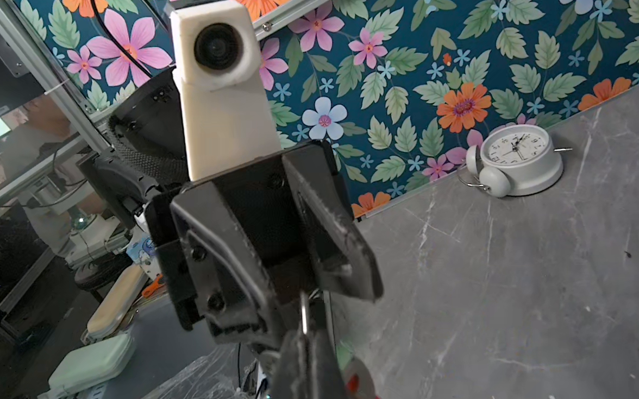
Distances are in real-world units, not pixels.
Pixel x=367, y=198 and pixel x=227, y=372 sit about 0.408 meters from each other.
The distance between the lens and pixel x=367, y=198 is 0.811 meters.
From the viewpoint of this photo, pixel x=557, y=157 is 0.577 meters away.
